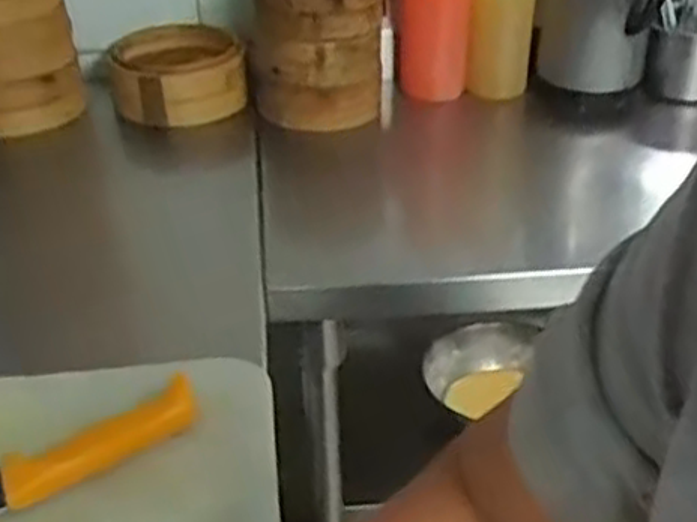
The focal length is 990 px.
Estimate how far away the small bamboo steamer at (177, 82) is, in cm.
115.9
